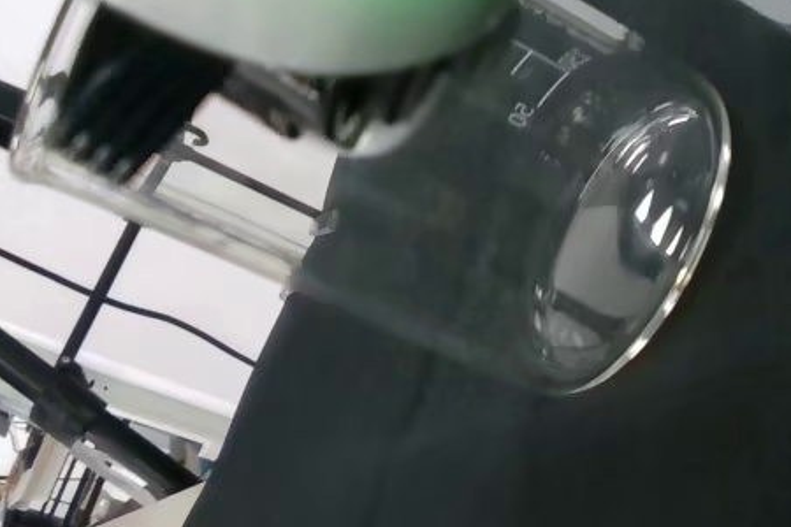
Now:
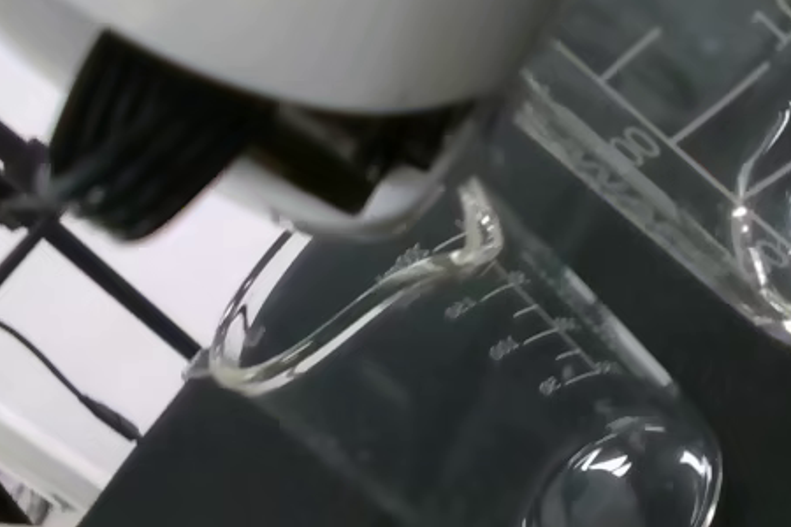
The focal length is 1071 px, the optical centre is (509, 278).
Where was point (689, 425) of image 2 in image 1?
[687, 97]
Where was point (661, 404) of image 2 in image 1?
[645, 82]
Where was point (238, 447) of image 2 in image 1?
[320, 339]
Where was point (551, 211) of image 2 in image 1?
out of view
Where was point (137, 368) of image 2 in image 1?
hidden
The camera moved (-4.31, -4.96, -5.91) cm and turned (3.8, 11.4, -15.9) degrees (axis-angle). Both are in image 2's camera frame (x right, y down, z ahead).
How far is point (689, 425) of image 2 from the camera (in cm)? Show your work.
Match in image 1: (687, 97)
Lens distortion: small
With the camera's turn undone = (687, 97) rotated by (-3.8, -11.4, 15.9) degrees = (506, 196)
Disparity in y = 196 - 425 = -229 px
Pixels from centre = 196 - 278 = -82 px
Depth = (focal length · move down - pixels from centre · move ahead) / disparity = (1071 · (-4.96) - (-82) · (-5.91)) / (-229) = (-5312.16 - 484.62) / (-229) = -5796.78 / (-229) = 25.3 cm
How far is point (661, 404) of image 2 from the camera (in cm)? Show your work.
Match in image 1: (645, 82)
Lens distortion: small
With the camera's turn undone = (645, 82) rotated by (-3.8, -11.4, 15.9) degrees = (471, 170)
Disparity in y = 170 - 404 = -234 px
Pixels from centre = 170 - 278 = -108 px
Depth = (focal length · move down - pixels from centre · move ahead) / disparity = (1071 · (-4.96) - (-108) · (-5.91)) / (-234) = (-5312.16 - 638.28) / (-234) = -5950.44 / (-234) = 25.4 cm
